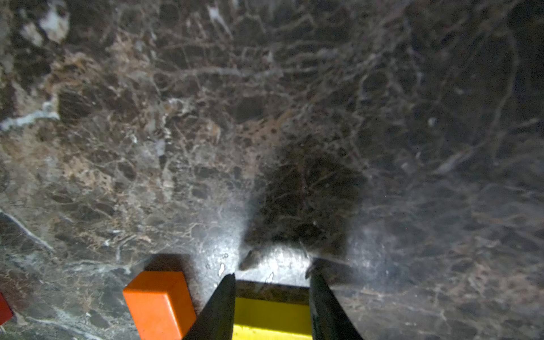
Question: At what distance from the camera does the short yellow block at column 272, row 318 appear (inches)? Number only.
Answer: 3.8

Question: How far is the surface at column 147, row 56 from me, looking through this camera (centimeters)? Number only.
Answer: 8.0

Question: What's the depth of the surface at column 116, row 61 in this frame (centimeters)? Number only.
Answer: 8.3

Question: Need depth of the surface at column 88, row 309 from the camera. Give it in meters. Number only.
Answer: 0.138

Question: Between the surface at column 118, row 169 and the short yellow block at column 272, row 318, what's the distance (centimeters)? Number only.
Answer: 10.6

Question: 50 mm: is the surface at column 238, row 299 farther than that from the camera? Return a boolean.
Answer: true

